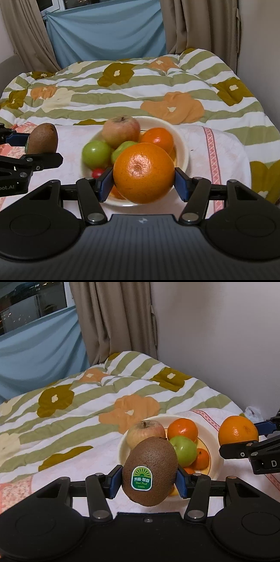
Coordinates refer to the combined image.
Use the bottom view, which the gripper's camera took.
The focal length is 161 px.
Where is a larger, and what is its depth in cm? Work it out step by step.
Location: (182, 429)
Opposite edges: (167, 427), (198, 431)
Apparent size = sqrt((198 - 167)^2 + (431 - 427)^2) = 31 px
Real size ≈ 6.1 cm
Depth = focal length * real size / apparent size = 161 * 6.1 / 31 = 31.7 cm
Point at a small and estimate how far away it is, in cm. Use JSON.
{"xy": [202, 458], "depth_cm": 27.2}
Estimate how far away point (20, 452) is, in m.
0.575
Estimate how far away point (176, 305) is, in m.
0.893
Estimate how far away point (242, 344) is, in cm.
68.0
